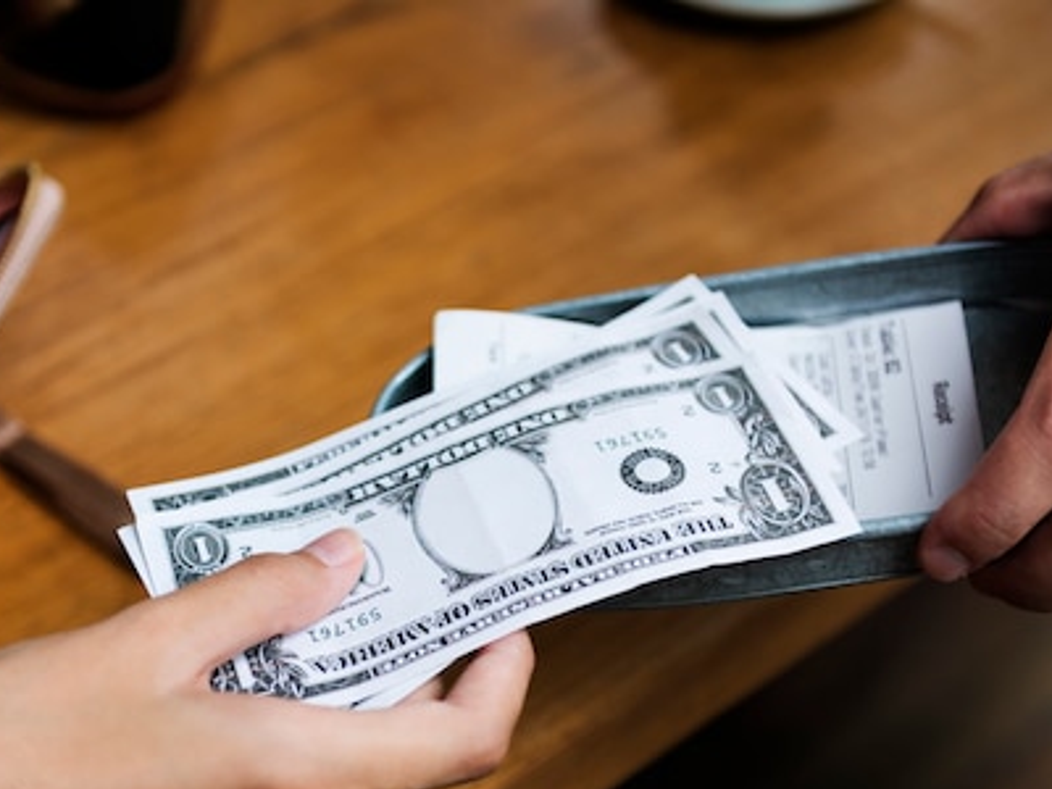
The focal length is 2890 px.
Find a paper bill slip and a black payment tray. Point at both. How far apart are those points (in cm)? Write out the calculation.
Paper bill slip: at (519, 511), depth: about 62.5 cm
Black payment tray: at (842, 293), depth: about 68.6 cm
Gap across the image: about 9.5 cm
Depth gap = 68.6 - 62.5 = 6.1 cm
Distance = sqrt(gap across the image^2 + depth gap^2) = sqrt(9.5^2 + 6.1^2) = 11.3 cm
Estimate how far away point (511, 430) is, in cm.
63.9
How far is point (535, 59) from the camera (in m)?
0.831
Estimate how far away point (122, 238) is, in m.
0.773
